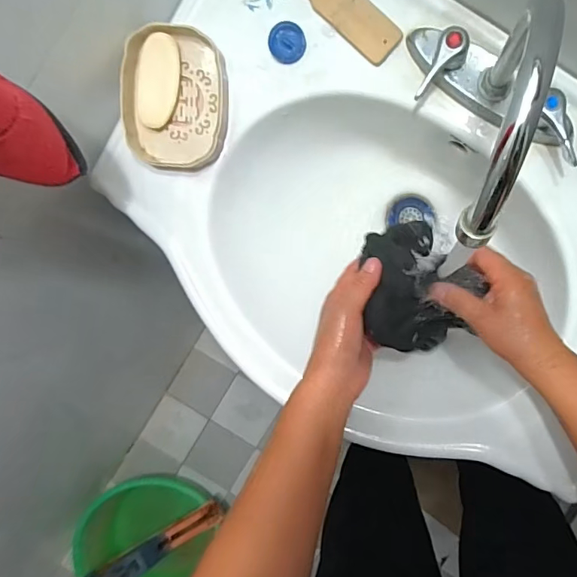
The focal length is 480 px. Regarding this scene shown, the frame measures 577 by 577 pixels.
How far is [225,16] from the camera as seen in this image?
49.0cm

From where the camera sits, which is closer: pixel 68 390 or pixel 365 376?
pixel 365 376

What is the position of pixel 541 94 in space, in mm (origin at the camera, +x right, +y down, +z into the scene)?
(129, -99, 221)

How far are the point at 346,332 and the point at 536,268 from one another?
24.0 cm

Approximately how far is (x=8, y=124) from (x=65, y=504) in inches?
48.19

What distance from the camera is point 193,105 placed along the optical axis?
500mm

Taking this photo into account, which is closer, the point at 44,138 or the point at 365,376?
the point at 44,138

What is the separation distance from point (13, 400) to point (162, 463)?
49.3cm

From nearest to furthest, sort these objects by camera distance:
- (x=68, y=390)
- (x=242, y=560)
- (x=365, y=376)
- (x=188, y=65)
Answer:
(x=242, y=560) < (x=365, y=376) < (x=188, y=65) < (x=68, y=390)

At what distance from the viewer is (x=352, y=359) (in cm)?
40.9

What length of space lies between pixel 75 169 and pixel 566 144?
40.3 cm

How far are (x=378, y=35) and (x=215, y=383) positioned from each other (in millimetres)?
1071

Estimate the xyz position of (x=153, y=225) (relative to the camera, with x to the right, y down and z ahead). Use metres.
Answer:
(-0.136, -0.067, 0.531)

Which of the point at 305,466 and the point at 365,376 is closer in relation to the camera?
the point at 305,466

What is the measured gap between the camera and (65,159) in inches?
15.11

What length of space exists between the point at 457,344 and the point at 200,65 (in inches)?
15.90

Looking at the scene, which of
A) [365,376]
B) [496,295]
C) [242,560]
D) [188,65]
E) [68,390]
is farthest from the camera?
[68,390]

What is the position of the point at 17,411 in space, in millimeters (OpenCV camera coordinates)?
(-521, 242, 1062)

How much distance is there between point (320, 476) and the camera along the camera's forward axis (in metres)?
0.385

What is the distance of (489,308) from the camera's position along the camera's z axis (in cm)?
38.9

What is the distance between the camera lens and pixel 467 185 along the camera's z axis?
1.669 ft

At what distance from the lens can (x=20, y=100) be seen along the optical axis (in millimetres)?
339

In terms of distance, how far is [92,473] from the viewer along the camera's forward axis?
53.12 inches
